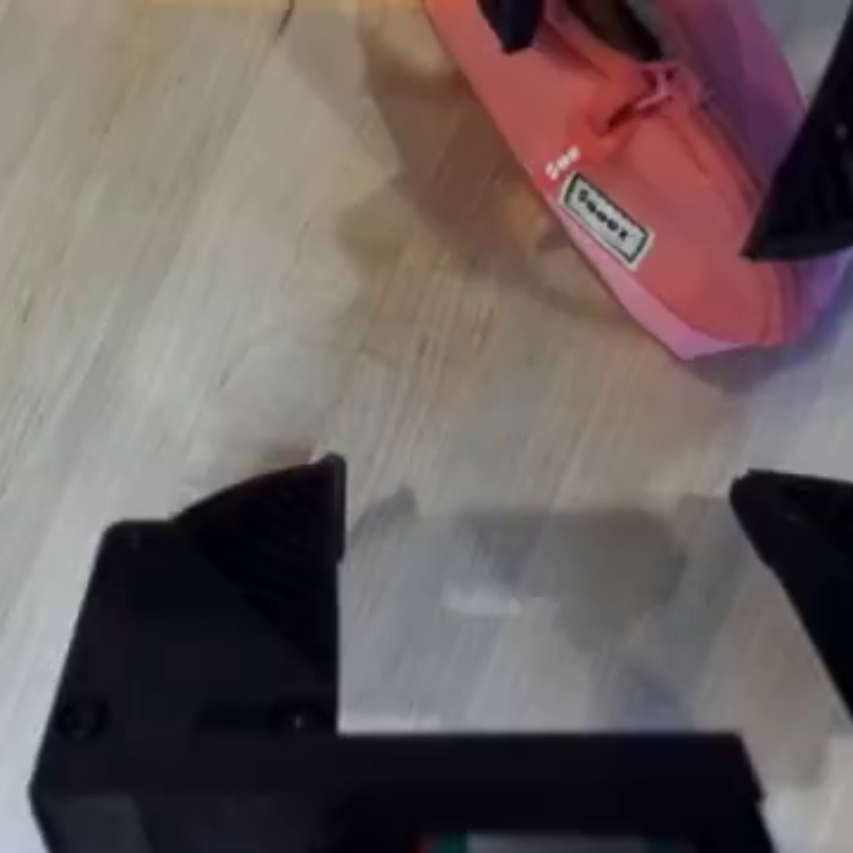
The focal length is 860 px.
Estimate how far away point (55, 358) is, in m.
0.373
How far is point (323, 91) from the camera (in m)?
0.370
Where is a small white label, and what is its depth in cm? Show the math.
Location: (603, 216)
Endpoints: (564, 184), (644, 255)
Size in pixels = √((644 − 564)² + (255 − 184)²) = 107 px
Real size ≈ 3.5 cm
Depth = focal length × real size / size in pixels = 860 × 3.5 / 107 = 28.1 cm
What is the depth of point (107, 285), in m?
0.374
